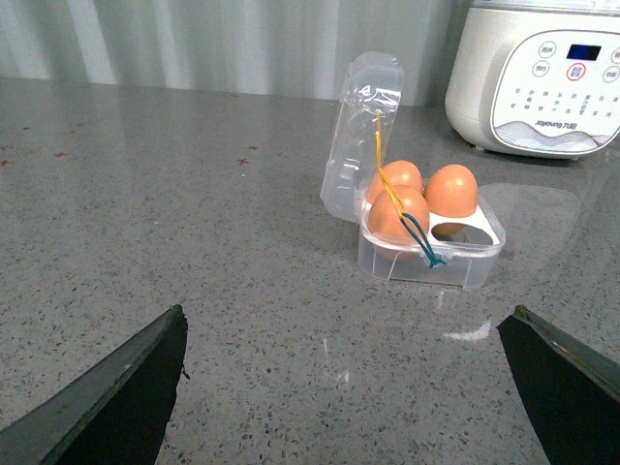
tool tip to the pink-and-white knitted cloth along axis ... Not in this picture.
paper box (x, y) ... Not visible.
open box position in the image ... [430, 262]
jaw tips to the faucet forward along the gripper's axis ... Can't see any faucet.
